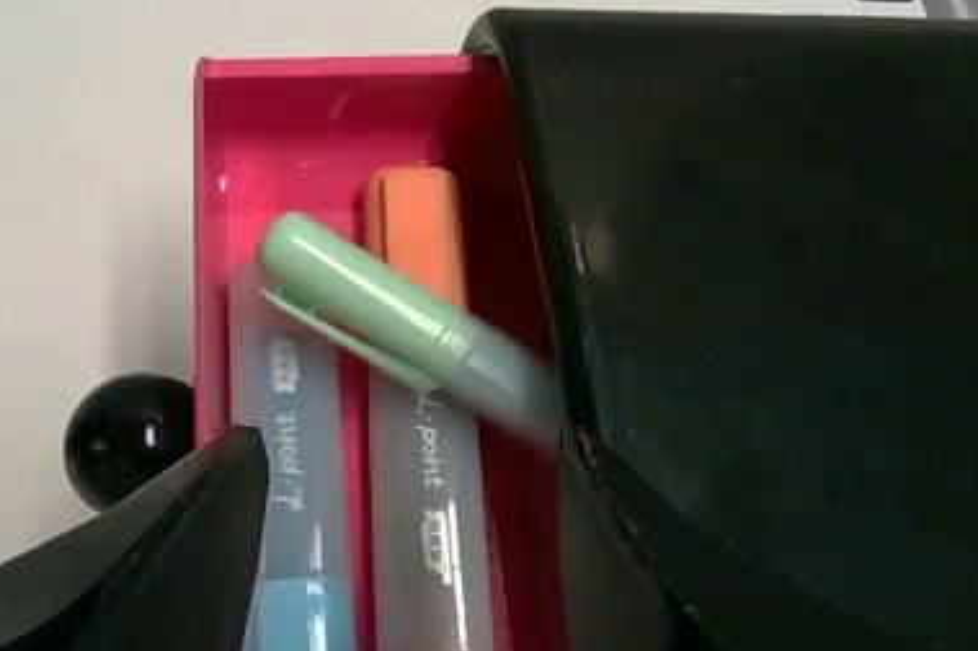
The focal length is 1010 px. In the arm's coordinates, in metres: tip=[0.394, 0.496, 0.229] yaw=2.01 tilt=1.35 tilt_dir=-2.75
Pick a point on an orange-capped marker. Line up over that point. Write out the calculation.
Orange-capped marker: at (429, 484)
Going straight down, the gripper lands at: (361, 553)
Gap right in the picture ≈ 0.013 m
Gap up in the picture ≈ 0.014 m
Picture right, in the arm's axes = (cos(yaw), sin(yaw)) = (cos(2.01), sin(2.01)) = (-0.425, 0.905)
Picture up, in the arm's axes = (-sin(yaw), cos(yaw)) = (-0.905, -0.425)
Move = gap right × picture right + gap up × picture up = 0.013 × (-0.425, 0.905) + 0.014 × (-0.905, -0.425) = (-0.018, 0.006) m
Target = tip + move = (0.394, 0.496) + (-0.018, 0.006) = (0.376, 0.502) m
Distance to move = √((-0.018)² + 0.006²) = 0.019 m
Lined up already (within 0.02 m)? 0.019 < 0.02, so yes
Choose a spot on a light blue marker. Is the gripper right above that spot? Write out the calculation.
Light blue marker: at (292, 610)
Going straight down, the gripper lands at: (361, 553)
Gap right in the picture ≈ -0.013 m
Gap up in the picture ≈ -0.014 m
Picture right, in the arm's axes = (cos(yaw), sin(yaw)) = (cos(2.01), sin(2.01)) = (-0.425, 0.905)
Picture up, in the arm's axes = (-sin(yaw), cos(yaw)) = (-0.905, -0.425)
Move = gap right × picture right + gap up × picture up = -0.013 × (-0.425, 0.905) + (-0.014) × (-0.905, -0.425) = (0.018, -0.006) m
Target = tip + move = (0.394, 0.496) + (0.018, -0.006) = (0.412, 0.490) m
Distance to move = √(0.018² + (-0.006)²) = 0.019 m
Lined up (within 0.02 m)? 0.019 < 0.02, so yes
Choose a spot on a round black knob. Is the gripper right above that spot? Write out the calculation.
Round black knob: at (130, 437)
Going straight down, the gripper lands at: (361, 553)
Gap right in the picture ≈ -0.046 m
Gap up in the picture ≈ 0.016 m
Picture right, in the arm's axes = (cos(yaw), sin(yaw)) = (cos(2.01), sin(2.01)) = (-0.425, 0.905)
Picture up, in the arm's axes = (-sin(yaw), cos(yaw)) = (-0.905, -0.425)
Move = gap right × picture right + gap up × picture up = -0.046 × (-0.425, 0.905) + 0.016 × (-0.905, -0.425) = (0.005, -0.048) m
Target = tip + move = (0.394, 0.496) + (0.005, -0.048) = (0.399, 0.448) m
Distance to move = √(0.005² + (-0.048)²) = 0.048 m
Lined up (within 0.02 m)? 0.048 ≥ 0.02, so no
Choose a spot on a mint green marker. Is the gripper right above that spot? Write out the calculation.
Mint green marker: at (388, 319)
Going straight down, the gripper lands at: (361, 553)
Gap right in the picture ≈ 0.001 m
Gap up in the picture ≈ 0.039 m
Picture right, in the arm's axes = (cos(yaw), sin(yaw)) = (cos(2.01), sin(2.01)) = (-0.425, 0.905)
Picture up, in the arm's axes = (-sin(yaw), cos(yaw)) = (-0.905, -0.425)
Move = gap right × picture right + gap up × picture up = 0.001 × (-0.425, 0.905) + 0.039 × (-0.905, -0.425) = (-0.036, -0.016) m
Target = tip + move = (0.394, 0.496) + (-0.036, -0.016) = (0.358, 0.480) m
Distance to move = √((-0.036)² + (-0.016)²) = 0.039 m
Lined up (within 0.02 m)? 0.039 ≥ 0.02, so no
